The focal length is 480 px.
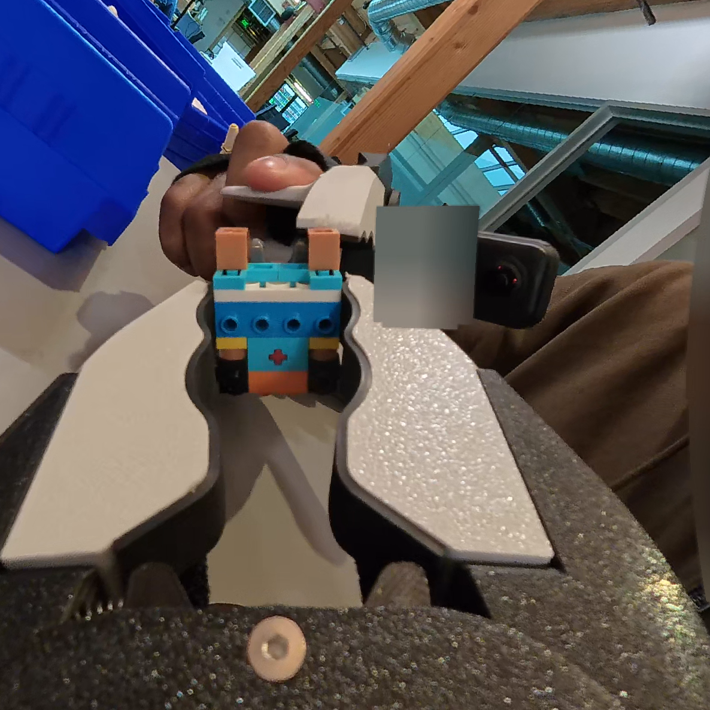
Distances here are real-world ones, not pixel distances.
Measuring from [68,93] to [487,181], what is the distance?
199.78 inches

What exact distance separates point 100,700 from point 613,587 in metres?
0.059

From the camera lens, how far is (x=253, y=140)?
21.2cm

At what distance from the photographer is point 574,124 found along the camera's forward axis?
3844mm

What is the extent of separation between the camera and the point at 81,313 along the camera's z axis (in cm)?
23.3

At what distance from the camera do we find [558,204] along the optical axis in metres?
4.797

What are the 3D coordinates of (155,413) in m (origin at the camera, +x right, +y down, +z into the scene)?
(-0.035, 0.010, 0.080)

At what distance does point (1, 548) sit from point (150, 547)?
0.019 metres

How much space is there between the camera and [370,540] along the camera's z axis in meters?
0.075

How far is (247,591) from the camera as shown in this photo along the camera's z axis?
0.679 feet

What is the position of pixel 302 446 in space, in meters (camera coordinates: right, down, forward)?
(-0.041, 0.064, 0.343)

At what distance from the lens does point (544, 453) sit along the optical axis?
0.272 ft

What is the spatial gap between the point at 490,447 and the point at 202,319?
0.064 metres

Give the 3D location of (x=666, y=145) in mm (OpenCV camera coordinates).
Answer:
(1927, -1345, 3330)

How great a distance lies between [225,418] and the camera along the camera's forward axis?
0.285 metres

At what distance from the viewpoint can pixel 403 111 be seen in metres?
1.686
